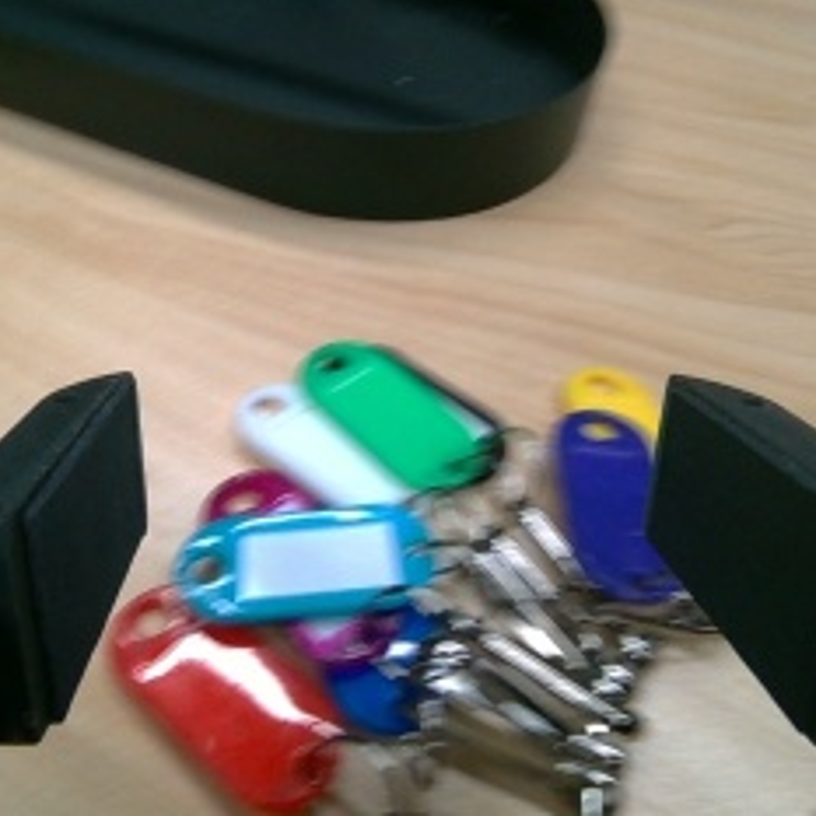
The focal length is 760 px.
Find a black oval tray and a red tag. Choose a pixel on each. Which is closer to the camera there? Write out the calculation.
Black oval tray: at (369, 96), depth: about 26.0 cm
Red tag: at (246, 712), depth: about 12.6 cm
Comparison: 12.6 < 26.0
Closer to the camera: red tag
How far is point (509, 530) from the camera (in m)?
0.148
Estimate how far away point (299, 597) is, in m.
0.134
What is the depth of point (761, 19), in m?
0.319
